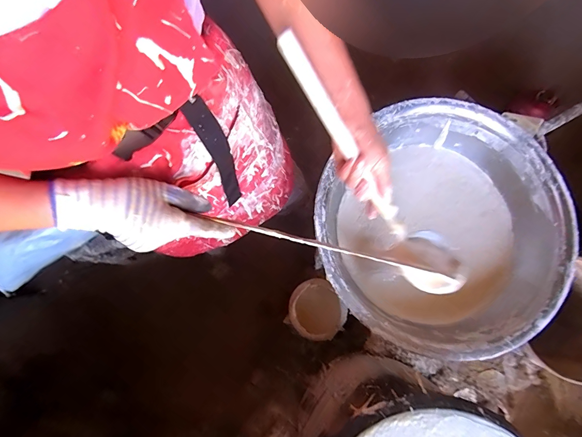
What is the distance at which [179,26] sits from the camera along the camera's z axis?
0.272 metres

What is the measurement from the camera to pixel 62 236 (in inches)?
31.81

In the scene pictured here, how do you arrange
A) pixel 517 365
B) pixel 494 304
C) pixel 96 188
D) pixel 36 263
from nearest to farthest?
pixel 96 188
pixel 494 304
pixel 36 263
pixel 517 365

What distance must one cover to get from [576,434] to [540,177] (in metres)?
1.130

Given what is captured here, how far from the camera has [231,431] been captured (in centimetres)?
122.4

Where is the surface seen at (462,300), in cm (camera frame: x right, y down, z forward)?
(40.9, 19.4, 80.1)

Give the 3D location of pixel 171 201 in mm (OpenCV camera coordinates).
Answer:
(-134, -20, 390)

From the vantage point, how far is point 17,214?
1.137ft

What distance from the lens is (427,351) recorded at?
63.3cm

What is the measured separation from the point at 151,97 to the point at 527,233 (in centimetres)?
82.7

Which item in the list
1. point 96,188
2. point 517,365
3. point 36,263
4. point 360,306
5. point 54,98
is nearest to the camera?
point 54,98

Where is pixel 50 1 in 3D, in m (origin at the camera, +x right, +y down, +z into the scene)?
(-0.141, -0.127, 0.203)

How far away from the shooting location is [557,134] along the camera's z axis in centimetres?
161.5

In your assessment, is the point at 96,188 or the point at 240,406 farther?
the point at 240,406

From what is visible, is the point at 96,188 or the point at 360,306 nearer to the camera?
the point at 96,188

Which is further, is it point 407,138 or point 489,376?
point 489,376

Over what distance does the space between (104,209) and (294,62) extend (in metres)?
0.260

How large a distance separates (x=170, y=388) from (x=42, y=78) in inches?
52.78

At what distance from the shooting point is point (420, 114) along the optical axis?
2.475ft

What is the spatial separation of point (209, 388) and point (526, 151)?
1.288 m

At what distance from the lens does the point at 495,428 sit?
1.564 feet

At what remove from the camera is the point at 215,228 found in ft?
1.330

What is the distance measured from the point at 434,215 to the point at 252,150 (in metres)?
0.520
